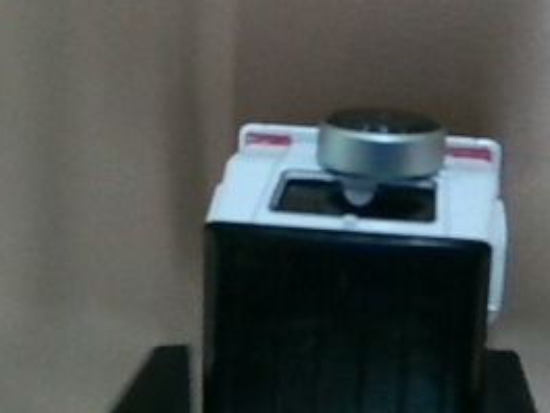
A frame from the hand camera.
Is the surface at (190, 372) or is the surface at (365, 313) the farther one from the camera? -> The surface at (190, 372).
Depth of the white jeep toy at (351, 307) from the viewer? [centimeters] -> 12.4 centimeters.
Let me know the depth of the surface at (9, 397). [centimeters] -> 20.0 centimeters.
